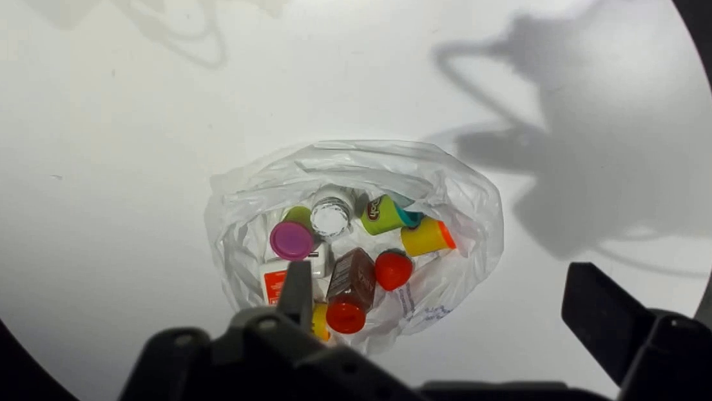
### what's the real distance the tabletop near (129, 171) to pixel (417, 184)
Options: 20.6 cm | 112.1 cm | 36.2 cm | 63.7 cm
36.2 cm

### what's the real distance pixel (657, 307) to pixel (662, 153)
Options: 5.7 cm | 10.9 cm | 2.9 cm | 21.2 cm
21.2 cm

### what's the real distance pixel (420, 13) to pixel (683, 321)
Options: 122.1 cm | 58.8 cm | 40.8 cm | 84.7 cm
40.8 cm

